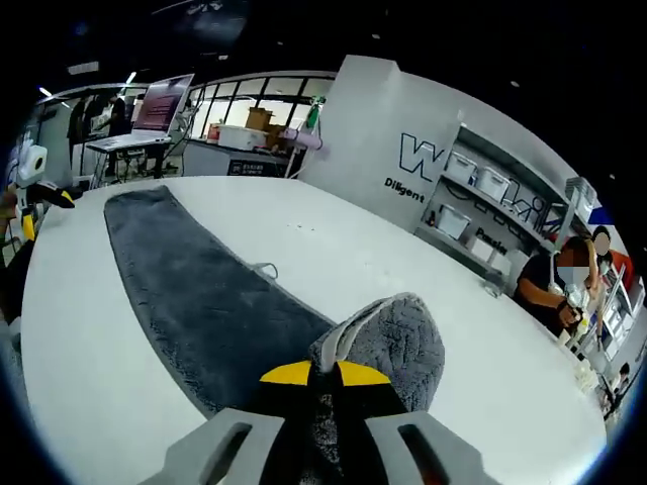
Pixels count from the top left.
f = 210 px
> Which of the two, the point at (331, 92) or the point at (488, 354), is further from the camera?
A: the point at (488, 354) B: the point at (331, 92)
B
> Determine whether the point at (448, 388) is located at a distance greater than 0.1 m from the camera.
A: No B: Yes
B
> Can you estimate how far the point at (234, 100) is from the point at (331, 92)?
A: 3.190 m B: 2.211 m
A
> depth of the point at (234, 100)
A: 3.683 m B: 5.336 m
A
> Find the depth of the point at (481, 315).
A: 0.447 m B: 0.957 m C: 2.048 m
A
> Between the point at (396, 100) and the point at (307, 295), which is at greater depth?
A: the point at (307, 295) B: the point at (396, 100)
B
